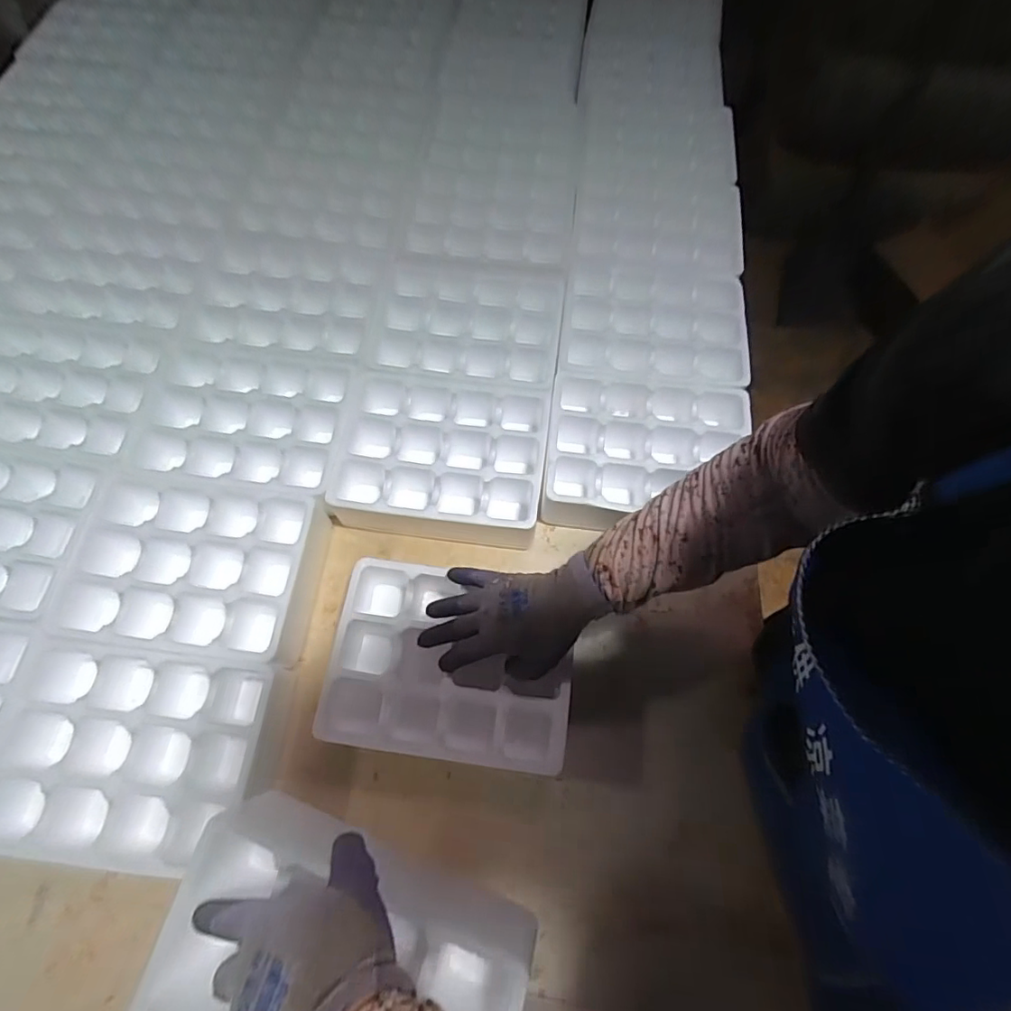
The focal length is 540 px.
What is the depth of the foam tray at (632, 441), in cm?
67.4
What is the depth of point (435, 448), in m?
0.63
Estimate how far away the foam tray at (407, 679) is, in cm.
58.3
